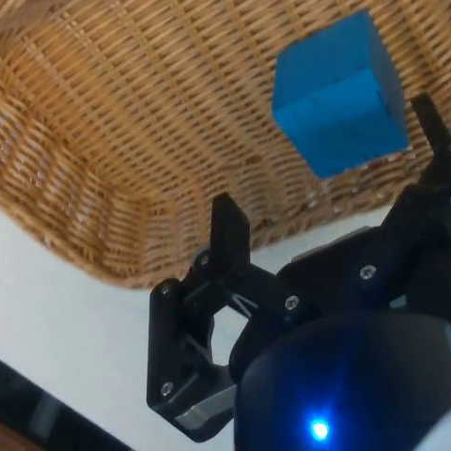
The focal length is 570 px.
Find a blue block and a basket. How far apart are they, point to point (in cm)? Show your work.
Blue block: pixel (339, 102), depth ≈ 25.5 cm
Basket: pixel (107, 115), depth ≈ 33.5 cm
Offset in the image plane ≈ 12.4 cm
Depth offset = 33.5 − 25.5 = 8.0 cm
Distance = √(offset in the image plane² + depth offset²) = √(12.4² + 8.0²) = 14.8 cm
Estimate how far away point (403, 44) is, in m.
0.291
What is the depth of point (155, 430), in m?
0.643
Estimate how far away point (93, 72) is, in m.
0.317
